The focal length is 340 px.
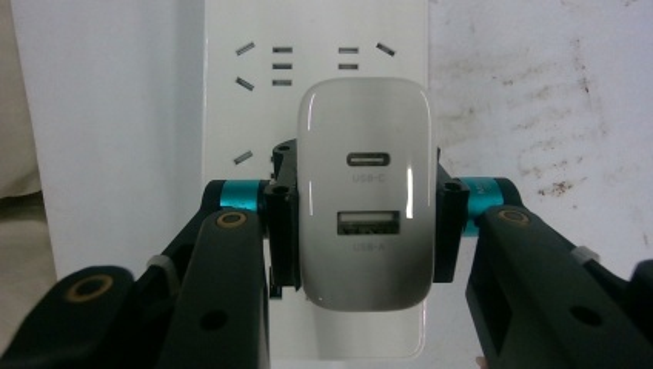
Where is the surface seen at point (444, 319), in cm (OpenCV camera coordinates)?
(5.5, 6.2, 15.5)

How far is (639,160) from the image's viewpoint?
0.154m

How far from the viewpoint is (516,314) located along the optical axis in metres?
0.060

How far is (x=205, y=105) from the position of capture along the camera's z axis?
12.8 cm

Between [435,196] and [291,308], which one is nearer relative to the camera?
[435,196]

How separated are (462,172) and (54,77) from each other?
0.200 metres

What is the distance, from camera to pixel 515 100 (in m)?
0.155

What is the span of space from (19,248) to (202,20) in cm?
29.3

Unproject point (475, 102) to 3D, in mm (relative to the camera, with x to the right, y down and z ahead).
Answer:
(70, -39, 155)

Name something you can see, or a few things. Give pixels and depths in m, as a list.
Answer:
- white USB charger [365,191]: 0.085 m

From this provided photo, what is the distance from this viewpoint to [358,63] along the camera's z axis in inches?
4.98

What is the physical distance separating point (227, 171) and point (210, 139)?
0.014 meters

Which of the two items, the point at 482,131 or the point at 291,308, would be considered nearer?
the point at 291,308

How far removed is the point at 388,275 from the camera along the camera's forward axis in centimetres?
8.8

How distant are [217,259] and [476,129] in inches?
5.29

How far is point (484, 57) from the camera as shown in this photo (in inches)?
6.12

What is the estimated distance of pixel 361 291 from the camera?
3.49 inches

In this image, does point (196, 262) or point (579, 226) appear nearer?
point (196, 262)
